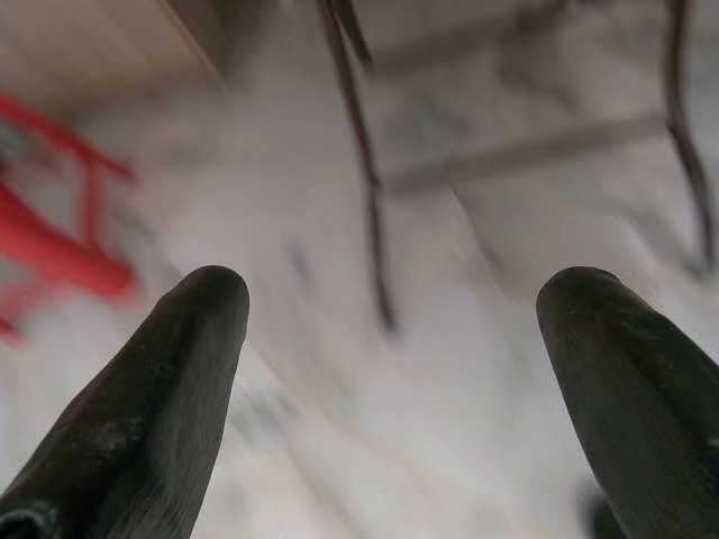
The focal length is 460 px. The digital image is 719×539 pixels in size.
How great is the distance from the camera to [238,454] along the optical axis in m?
0.70

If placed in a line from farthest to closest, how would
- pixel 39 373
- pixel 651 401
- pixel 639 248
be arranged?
1. pixel 39 373
2. pixel 639 248
3. pixel 651 401

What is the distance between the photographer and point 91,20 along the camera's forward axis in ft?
2.67

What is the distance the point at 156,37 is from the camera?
2.810ft

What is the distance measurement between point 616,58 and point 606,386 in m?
0.94

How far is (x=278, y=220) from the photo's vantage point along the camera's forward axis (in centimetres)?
83.6

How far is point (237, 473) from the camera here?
69.5 cm

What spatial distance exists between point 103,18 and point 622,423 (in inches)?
39.62

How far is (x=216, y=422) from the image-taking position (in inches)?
3.21

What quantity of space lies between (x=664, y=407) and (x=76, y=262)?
90.4 cm

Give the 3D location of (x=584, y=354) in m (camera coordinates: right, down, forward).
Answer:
(0.041, 0.016, 0.082)

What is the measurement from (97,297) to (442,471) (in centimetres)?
70.2

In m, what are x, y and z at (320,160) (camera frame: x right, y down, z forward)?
(-0.073, -0.196, 0.861)

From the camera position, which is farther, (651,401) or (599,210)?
(599,210)

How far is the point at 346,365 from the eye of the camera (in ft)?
2.35

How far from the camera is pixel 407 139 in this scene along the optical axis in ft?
2.79

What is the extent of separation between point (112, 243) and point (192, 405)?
969mm

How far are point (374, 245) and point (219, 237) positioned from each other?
29.7 centimetres

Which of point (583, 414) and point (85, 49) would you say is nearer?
point (583, 414)

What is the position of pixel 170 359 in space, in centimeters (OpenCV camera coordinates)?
(-2.8, 1.4, 6.7)

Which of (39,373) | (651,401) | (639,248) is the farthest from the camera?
(39,373)

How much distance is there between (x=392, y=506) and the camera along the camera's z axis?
633 millimetres

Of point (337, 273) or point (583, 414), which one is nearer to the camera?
point (583, 414)
